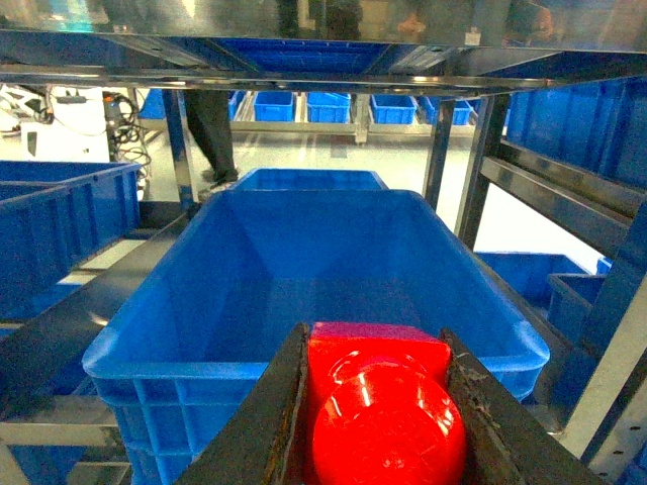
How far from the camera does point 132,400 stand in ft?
0.857

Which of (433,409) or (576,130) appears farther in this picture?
(576,130)

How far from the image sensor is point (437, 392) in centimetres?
7.2

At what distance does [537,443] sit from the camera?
64mm

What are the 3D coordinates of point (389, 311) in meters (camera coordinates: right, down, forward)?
(0.094, 0.093, 0.636)

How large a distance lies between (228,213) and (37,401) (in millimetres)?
342

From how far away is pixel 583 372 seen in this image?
419mm

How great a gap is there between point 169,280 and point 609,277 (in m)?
0.423

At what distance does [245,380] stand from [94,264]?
87.9 cm

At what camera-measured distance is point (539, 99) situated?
0.854 metres

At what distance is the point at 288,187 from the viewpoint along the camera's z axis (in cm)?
111.3

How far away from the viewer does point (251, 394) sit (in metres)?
0.074

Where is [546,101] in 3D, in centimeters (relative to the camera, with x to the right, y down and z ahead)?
(44.8, -31.3, 83.4)

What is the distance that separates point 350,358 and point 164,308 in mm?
338

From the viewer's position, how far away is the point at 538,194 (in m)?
0.785

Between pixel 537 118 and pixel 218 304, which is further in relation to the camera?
pixel 537 118

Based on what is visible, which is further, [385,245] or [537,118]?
[537,118]
